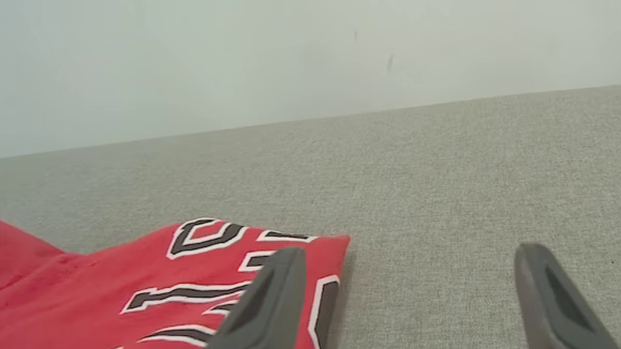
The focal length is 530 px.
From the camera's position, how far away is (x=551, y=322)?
0.079 m

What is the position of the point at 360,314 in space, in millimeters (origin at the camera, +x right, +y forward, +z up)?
(22, 231, -62)

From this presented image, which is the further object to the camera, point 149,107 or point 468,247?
point 149,107

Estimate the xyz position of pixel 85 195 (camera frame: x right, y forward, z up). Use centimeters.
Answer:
(-16.0, 42.8, -1.7)

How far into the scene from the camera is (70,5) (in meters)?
0.717

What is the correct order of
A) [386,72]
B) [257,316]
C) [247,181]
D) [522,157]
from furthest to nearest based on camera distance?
[386,72] > [247,181] > [522,157] > [257,316]

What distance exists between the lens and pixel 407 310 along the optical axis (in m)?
0.224

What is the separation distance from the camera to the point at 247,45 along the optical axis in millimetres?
675

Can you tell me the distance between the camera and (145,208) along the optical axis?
0.379 m

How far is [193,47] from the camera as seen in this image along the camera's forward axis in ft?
2.282

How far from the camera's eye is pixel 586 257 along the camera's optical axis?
22.0cm

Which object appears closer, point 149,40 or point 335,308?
point 335,308

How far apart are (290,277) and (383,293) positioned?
144 millimetres

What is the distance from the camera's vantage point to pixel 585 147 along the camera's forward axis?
1.019 feet

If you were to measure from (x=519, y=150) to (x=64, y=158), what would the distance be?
0.399 m

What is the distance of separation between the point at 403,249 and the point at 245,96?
47.7cm

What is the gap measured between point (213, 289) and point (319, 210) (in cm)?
10.7

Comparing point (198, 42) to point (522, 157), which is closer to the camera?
point (522, 157)

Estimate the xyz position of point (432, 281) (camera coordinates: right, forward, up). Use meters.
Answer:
(0.055, 0.235, -0.048)

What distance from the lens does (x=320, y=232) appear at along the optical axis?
295 millimetres

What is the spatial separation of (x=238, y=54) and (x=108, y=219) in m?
0.353

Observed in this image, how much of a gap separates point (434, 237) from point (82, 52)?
608 mm

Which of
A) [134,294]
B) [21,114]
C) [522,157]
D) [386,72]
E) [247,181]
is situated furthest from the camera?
[21,114]
